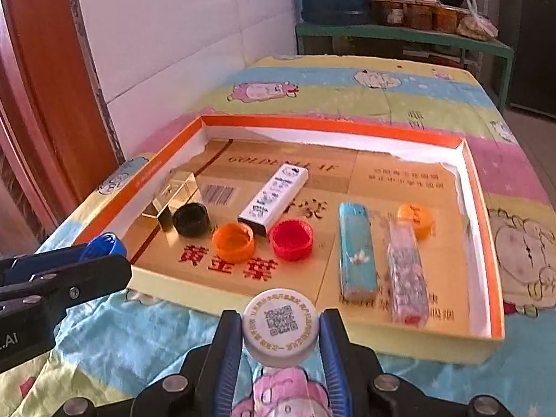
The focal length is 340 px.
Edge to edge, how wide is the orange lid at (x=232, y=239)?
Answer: Probably around 0.030 m.
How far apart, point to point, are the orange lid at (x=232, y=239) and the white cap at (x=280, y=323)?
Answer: That's roughly 0.141 m.
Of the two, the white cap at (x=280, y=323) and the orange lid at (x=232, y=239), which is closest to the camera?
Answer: Looks like the white cap.
